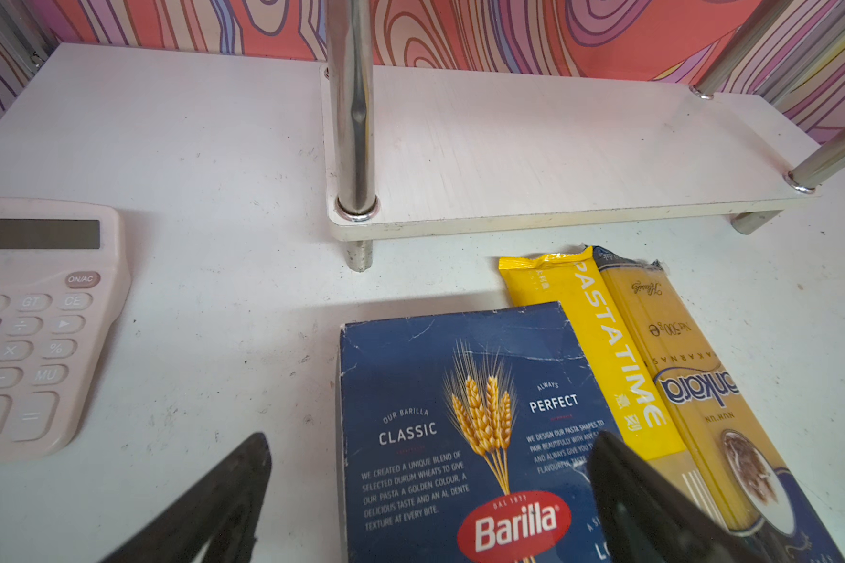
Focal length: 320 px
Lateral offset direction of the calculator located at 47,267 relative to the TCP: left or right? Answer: Should be left.
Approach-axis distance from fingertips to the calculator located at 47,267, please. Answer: Around 12.7 cm to go.
